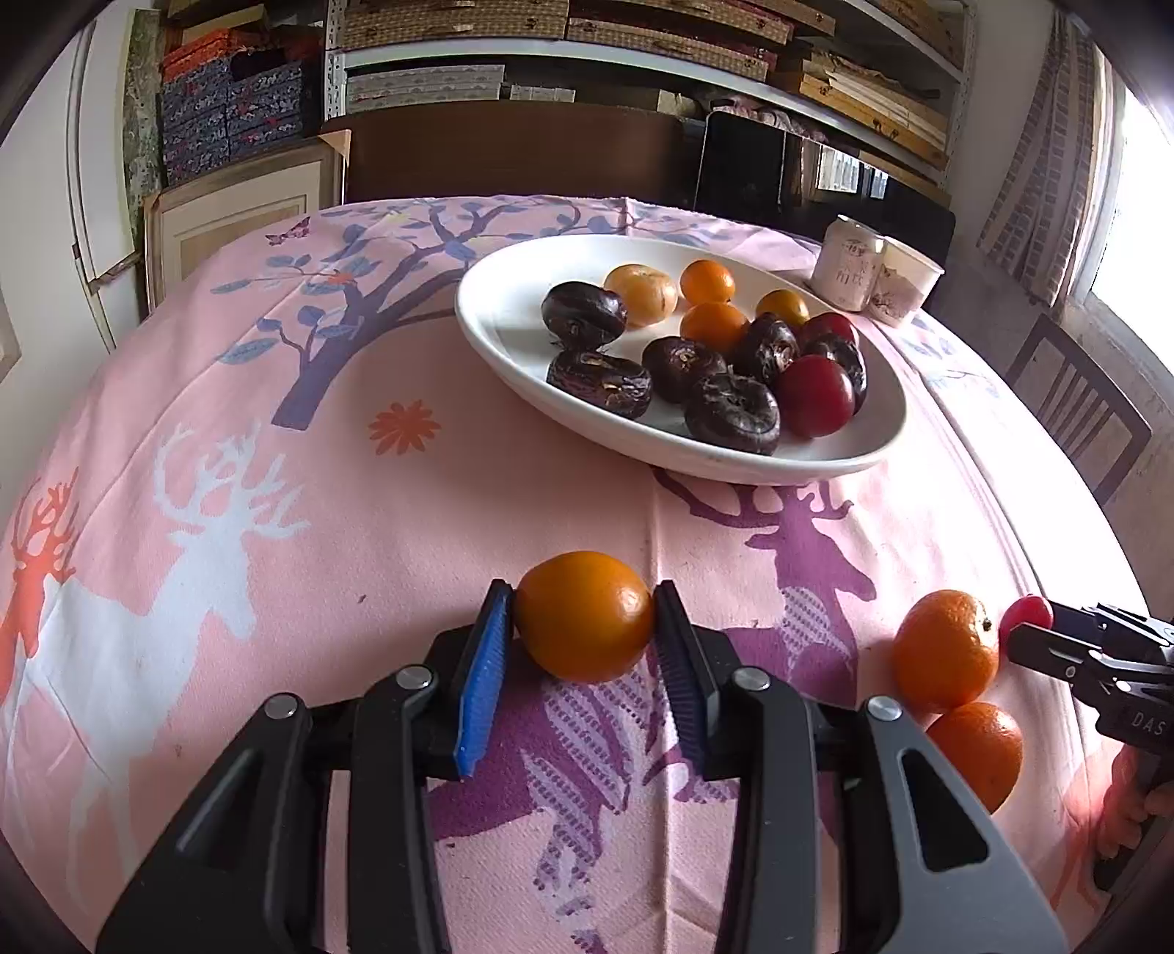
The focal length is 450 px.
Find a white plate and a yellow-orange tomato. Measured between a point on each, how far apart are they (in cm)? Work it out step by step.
White plate: at (503, 289), depth ≈ 24.5 cm
Yellow-orange tomato: at (580, 607), depth ≈ 10.8 cm
Gap in the image plane ≈ 15.1 cm
Depth gap = 24.5 - 10.8 = 13.7 cm
Distance = √(gap in the image plane² + depth gap²) = √(15.1² + 13.7²) = 20.4 cm
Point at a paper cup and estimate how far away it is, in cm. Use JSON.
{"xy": [907, 276], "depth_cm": 32.6}
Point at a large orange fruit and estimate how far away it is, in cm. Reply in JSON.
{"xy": [947, 641], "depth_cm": 10.4}
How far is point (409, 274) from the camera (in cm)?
29.4
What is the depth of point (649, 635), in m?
0.113
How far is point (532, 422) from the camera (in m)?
0.197
